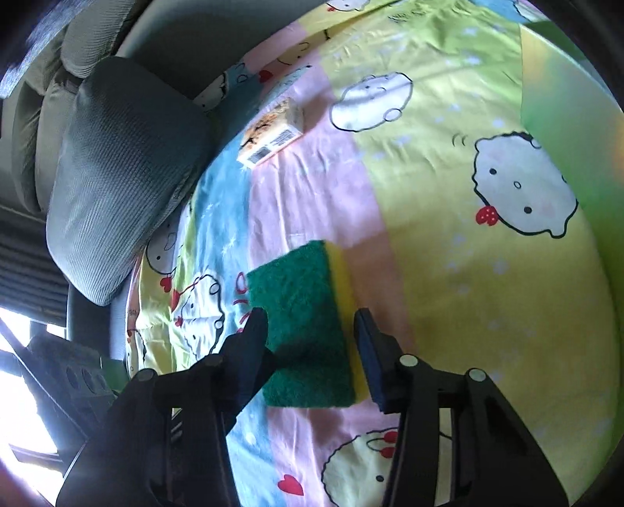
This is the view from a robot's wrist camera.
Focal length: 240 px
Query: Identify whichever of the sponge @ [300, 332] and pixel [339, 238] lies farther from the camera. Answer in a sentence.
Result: Seen from the camera, of the sponge @ [300, 332] and pixel [339, 238] the further one is pixel [339, 238].
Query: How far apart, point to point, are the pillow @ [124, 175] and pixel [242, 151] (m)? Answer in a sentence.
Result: A string stretched from the pillow @ [124, 175] to pixel [242, 151] would measure 0.199 meters.
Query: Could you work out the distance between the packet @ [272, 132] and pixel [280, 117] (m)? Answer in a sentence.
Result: A straight line from the packet @ [272, 132] to pixel [280, 117] would be 0.016 meters long.
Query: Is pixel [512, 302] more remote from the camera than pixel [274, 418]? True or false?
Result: False.
